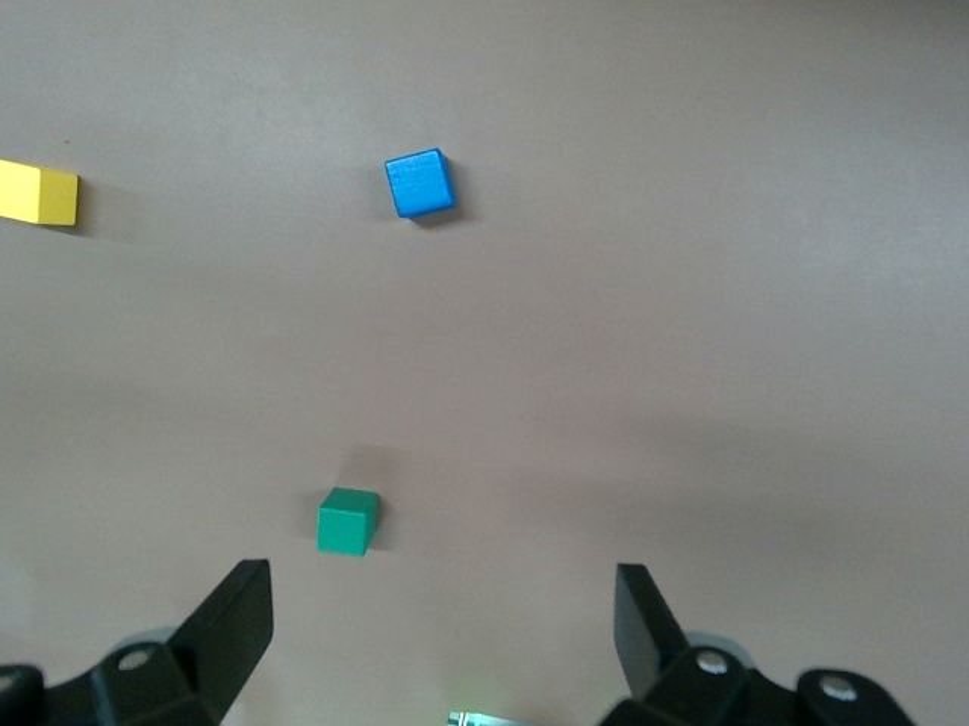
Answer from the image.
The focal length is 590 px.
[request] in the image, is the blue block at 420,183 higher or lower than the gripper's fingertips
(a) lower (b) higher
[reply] (b) higher
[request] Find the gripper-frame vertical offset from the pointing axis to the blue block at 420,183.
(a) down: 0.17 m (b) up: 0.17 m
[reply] (b) up: 0.17 m
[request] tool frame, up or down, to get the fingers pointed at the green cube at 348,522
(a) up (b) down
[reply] (b) down
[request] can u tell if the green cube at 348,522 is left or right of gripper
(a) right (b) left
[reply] (b) left
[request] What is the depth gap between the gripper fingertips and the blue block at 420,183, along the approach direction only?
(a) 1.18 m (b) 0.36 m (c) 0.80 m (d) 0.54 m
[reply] (b) 0.36 m
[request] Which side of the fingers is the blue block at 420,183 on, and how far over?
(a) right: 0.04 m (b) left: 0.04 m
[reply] (b) left: 0.04 m
